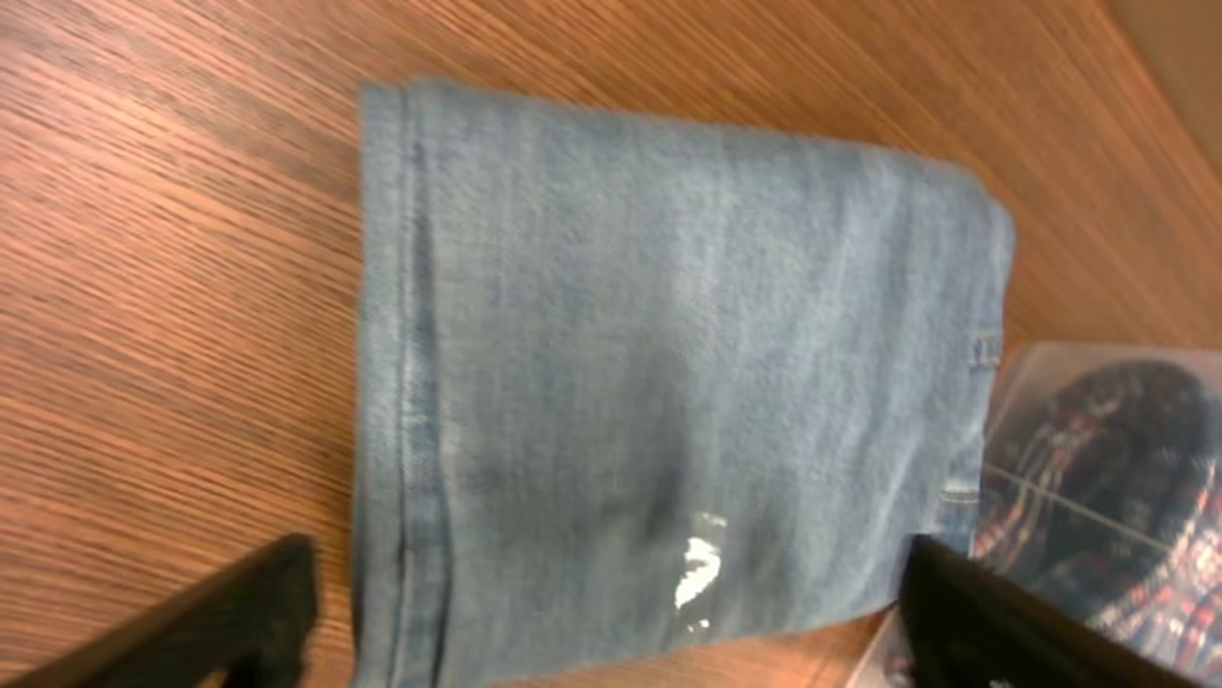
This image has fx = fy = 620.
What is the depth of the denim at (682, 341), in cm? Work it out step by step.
Real span ≈ 16.1 cm
Opposite edges: (677, 647), (687, 123)
Span in pixels = √((687 − 677)² + (647 − 123)²) = 524 px
Distance = focal length × real span / span in pixels = 620 × 16.1 / 524 = 19.0 cm
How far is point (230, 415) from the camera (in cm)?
18.0
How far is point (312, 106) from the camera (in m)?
0.17
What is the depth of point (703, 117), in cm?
22.1
